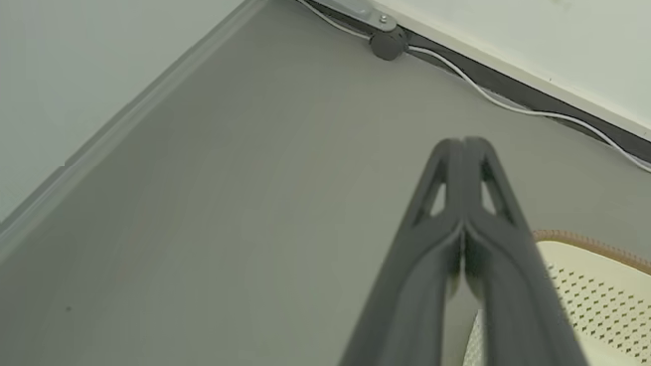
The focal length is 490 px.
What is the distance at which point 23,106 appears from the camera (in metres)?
0.403

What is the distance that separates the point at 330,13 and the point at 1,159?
0.469m

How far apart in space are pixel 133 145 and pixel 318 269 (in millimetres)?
243

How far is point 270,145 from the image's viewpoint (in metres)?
0.607

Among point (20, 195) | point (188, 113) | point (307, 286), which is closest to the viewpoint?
point (20, 195)

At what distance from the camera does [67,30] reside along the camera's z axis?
40.2 centimetres

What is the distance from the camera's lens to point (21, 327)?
0.463 metres

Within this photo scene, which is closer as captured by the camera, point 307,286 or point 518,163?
point 307,286

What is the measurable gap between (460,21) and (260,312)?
46.9 cm

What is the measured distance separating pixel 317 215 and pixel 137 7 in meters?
0.269

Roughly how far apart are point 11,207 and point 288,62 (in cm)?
36.0

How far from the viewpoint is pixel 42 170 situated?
456 mm

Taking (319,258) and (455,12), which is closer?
(319,258)

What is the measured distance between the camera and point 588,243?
0.429 metres

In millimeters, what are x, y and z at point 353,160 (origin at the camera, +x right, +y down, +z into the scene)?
(34, -28, 611)

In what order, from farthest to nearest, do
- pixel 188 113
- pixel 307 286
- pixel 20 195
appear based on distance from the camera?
pixel 188 113 > pixel 307 286 > pixel 20 195

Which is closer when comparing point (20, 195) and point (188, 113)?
point (20, 195)

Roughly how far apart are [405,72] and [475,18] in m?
0.132

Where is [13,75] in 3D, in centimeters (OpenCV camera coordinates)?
(-21.3, -7.6, 38.0)

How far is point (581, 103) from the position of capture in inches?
26.18

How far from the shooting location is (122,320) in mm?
480

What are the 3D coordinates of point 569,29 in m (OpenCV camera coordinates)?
(0.333, -0.212, 0.601)

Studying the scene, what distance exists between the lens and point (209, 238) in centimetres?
53.5
